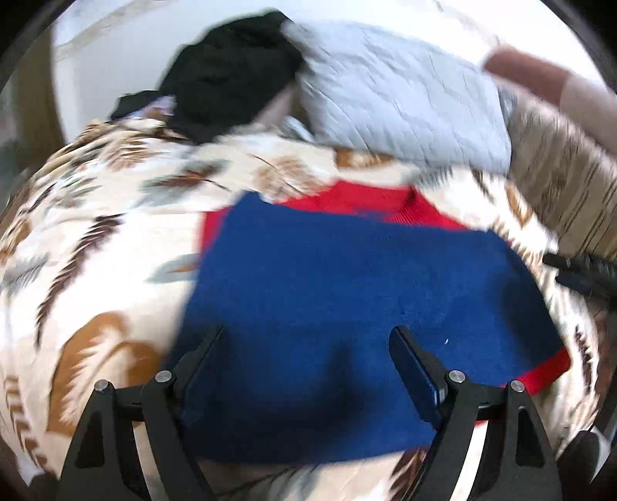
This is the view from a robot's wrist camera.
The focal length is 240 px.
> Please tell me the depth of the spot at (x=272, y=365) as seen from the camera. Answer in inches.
Roughly 5.7 inches.
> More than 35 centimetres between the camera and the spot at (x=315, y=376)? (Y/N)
N.
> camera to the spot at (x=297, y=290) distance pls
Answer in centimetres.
Roughly 18.2 centimetres.
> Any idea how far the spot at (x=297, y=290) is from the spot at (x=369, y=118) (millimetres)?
Roughly 346 millimetres.
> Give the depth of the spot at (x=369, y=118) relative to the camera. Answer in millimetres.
Roughly 351 millimetres.
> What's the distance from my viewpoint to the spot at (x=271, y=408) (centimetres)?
Roughly 12.8 centimetres.
